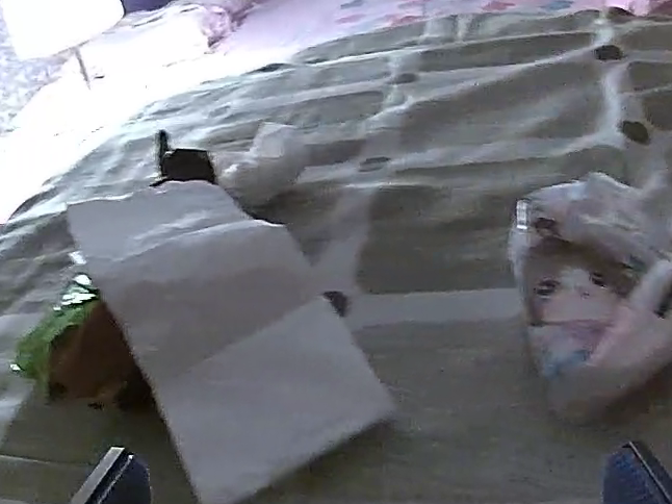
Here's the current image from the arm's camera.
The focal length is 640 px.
Input: How wide does the object at pixel <238, 332> measure? Measure in cm.
Output: 6
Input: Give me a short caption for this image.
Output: A wrist camera looks over a bed with a creased white sheet, a face-printed package and other small items scattered on a patterned cover.
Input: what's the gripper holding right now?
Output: Nothing, it looks empty
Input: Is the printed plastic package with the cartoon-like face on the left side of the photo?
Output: No, the package with the face print is on the right side.
